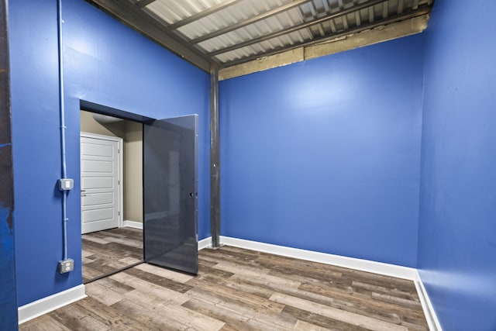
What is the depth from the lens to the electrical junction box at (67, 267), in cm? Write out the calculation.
Edge pixels: (58, 266), (74, 266)
Actual span across the view ~ 15.6 cm
Span in the image = 74 - 58 = 16 px
Focal length ~ 210 px
Distance = focal length * actual span / span in the image = 210 * 15.6 / 16 = 204.8 cm
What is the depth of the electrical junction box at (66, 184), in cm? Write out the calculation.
Edge pixels: (58, 184), (73, 184)
Actual span across the view ~ 15.3 cm
Span in the image = 73 - 58 = 15 px
Distance = focal length * actual span / span in the image = 210 * 15.3 / 15 = 214.2 cm
